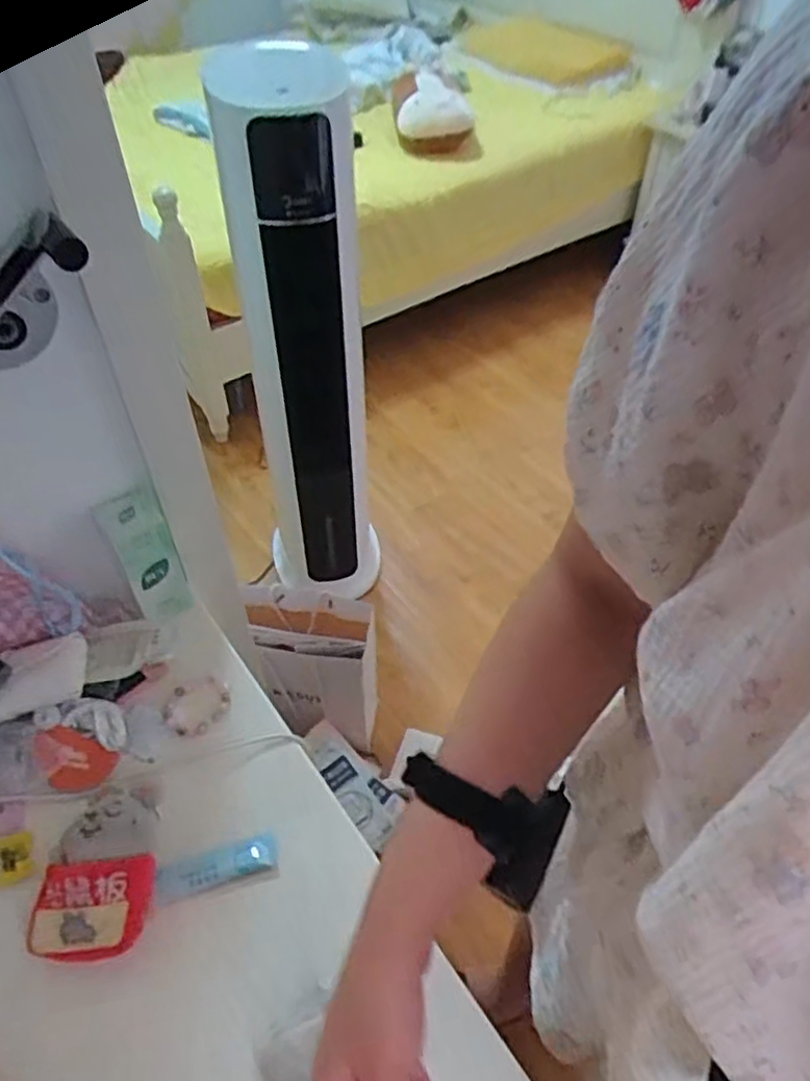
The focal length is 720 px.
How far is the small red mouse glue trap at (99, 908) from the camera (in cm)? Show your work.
Edges: (32, 907), (151, 907)
Physical size ≈ 9.3 cm
Apparent size = 151 - 32 = 119 px
Depth = focal length · physical size / apparent size = 720 · 9.3 / 119 = 56.3 cm
